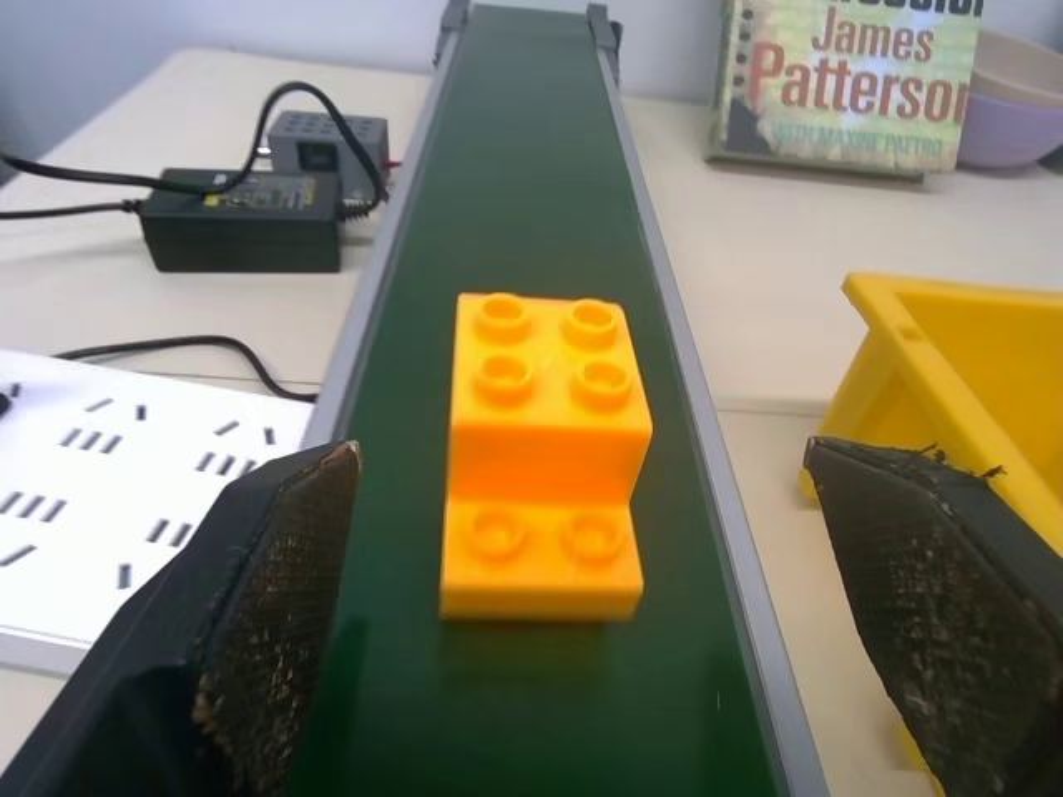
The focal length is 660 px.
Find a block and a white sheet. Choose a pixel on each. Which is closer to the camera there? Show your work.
Block: pixel (545, 450), depth ≈ 10.5 cm
White sheet: pixel (98, 484), depth ≈ 19.0 cm
Compare the depths: 10.5 < 19.0
Answer: block
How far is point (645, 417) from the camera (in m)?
0.105
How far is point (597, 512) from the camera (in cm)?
11.4
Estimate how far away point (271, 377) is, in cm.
26.9
